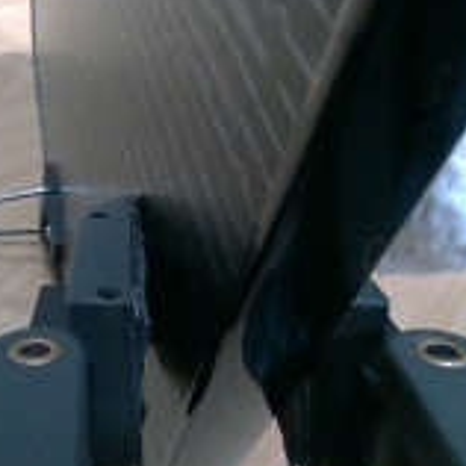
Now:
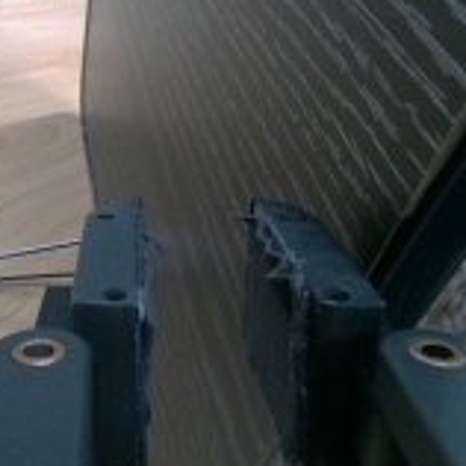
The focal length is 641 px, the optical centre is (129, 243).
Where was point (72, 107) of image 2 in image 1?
[26, 49]
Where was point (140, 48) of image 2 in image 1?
out of view
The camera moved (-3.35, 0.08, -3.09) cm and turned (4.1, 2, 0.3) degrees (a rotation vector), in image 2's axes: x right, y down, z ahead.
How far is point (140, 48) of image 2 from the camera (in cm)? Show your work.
Same point in image 1: out of view, so can't triangulate
Depth by eye: about 25.6 cm
